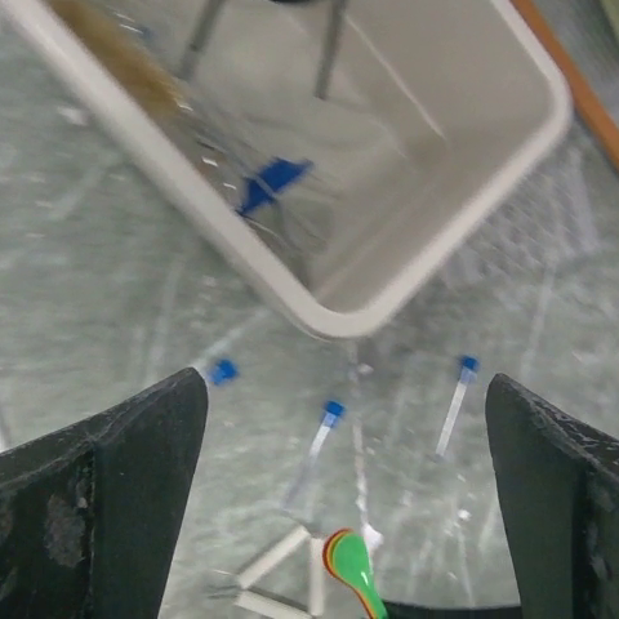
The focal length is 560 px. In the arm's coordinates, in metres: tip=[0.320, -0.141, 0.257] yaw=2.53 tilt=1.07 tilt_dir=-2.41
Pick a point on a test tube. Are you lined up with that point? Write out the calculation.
Test tube: pixel (470, 364)
Where the gripper would land if lowered straight down: (218, 382)
Gap right in the picture ~ 0.194 m
Gap up in the picture ~ 0.018 m
Picture right, in the arm's axes = (cos(yaw), sin(yaw)) = (cos(2.53), sin(2.53)) = (-0.819, 0.574)
Picture up, in the arm's axes = (-sin(yaw), cos(yaw)) = (-0.574, -0.819)
Move = gap right * picture right + gap up * picture up = 0.194 * (-0.819, 0.574) + 0.018 * (-0.574, -0.819) = (-0.169, 0.097) m
Target = tip + move = (0.320, -0.141) + (-0.169, 0.097) = (0.151, -0.044) m
Length of the move = sqrt((-0.169)**2 + 0.097**2) = 0.195 m
Lined up (within 0.02 m)? 0.195 >= 0.02, so no
